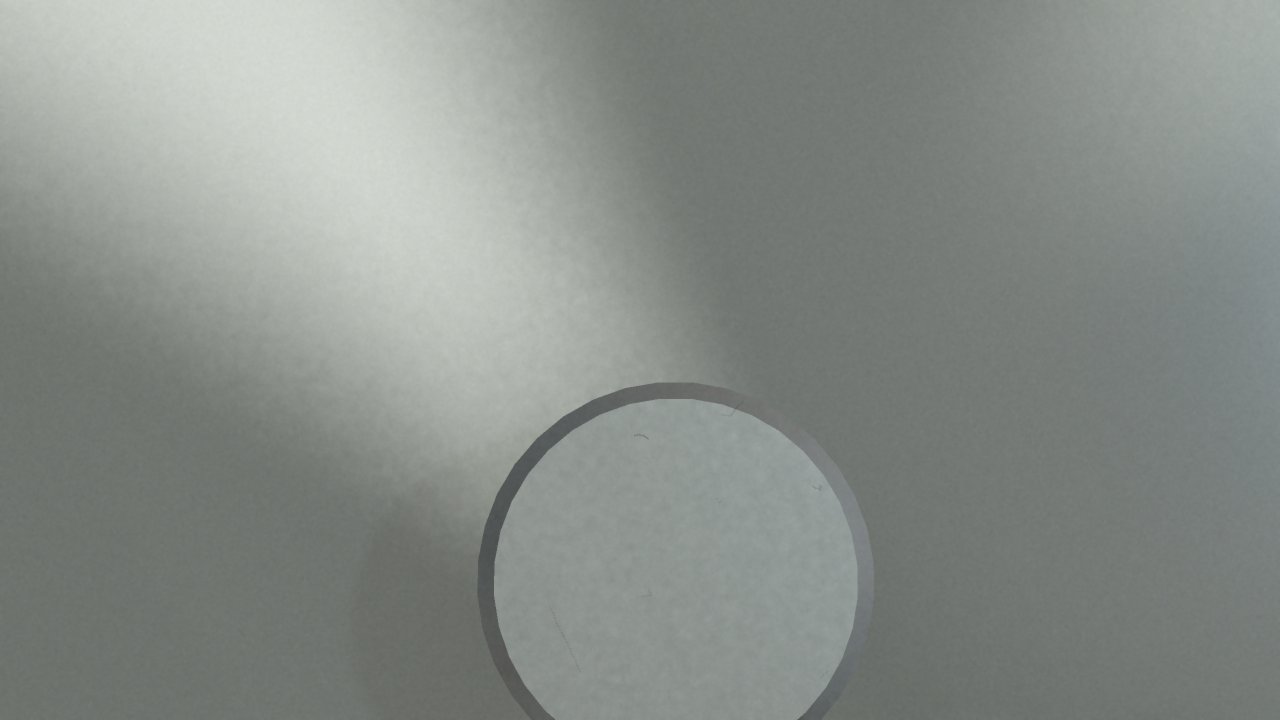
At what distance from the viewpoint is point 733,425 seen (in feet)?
1.027

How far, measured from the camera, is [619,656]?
307 mm

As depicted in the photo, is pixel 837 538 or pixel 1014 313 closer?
pixel 837 538

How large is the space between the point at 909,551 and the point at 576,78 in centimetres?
14.0

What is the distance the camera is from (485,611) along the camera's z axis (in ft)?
1.022

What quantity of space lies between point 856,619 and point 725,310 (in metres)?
0.083

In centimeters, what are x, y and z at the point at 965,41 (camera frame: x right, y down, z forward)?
(8.0, -7.8, 35.9)

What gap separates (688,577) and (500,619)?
0.041 metres

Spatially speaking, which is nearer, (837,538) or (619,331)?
(837,538)

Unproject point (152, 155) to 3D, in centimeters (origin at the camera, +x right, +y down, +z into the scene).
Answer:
(-12.0, -5.0, 35.9)

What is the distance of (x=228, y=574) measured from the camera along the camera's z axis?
34.6 cm

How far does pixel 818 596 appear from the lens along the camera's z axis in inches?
12.13

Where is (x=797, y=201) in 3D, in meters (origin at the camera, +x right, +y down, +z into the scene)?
(0.038, -0.038, 0.355)

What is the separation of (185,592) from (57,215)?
0.320ft

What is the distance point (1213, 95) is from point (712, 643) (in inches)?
7.17

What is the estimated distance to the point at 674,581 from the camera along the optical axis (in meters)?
0.309

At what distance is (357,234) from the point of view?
1.166 ft

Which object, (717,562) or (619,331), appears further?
(619,331)

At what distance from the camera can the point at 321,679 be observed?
34.2cm

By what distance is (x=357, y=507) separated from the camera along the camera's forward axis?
0.347 m

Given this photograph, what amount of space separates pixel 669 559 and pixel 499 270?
87 millimetres
